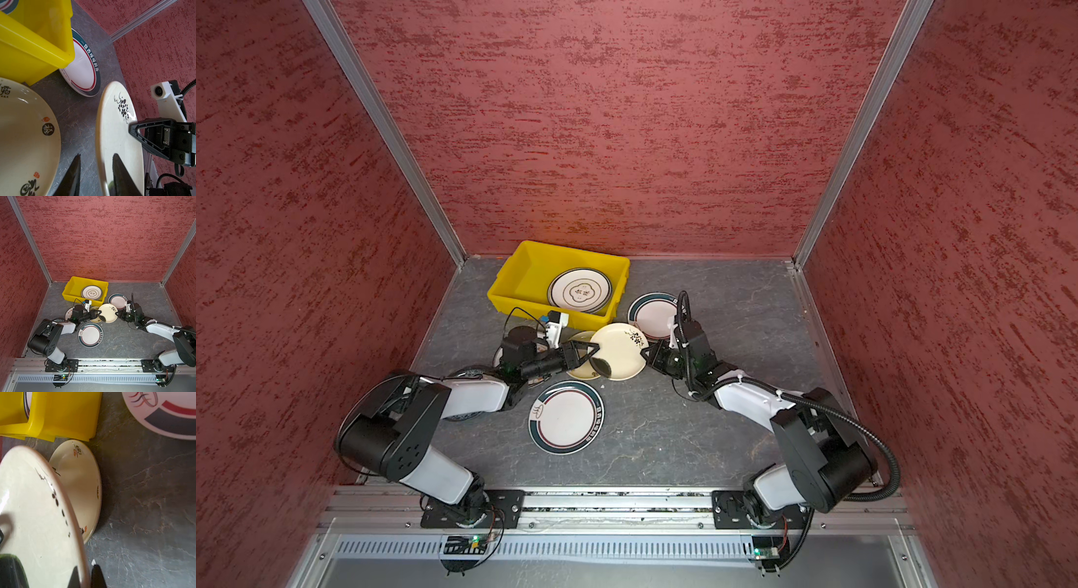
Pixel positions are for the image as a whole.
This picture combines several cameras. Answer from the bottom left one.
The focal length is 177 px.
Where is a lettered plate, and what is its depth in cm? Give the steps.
Pixel: (77, 479)
Edge pixels: (63, 441), (98, 520)
Span in pixels = √((98 − 63)² + (520 − 441)²) = 86 px
Physical span ≈ 12.7 cm
Depth = focal length × physical span ÷ span in pixels = 177 × 12.7 ÷ 86 = 26.1 cm
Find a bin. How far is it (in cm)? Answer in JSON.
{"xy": [66, 392], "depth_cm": 20.4}
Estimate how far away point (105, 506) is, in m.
0.227
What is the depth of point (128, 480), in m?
0.201
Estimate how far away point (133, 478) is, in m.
0.197
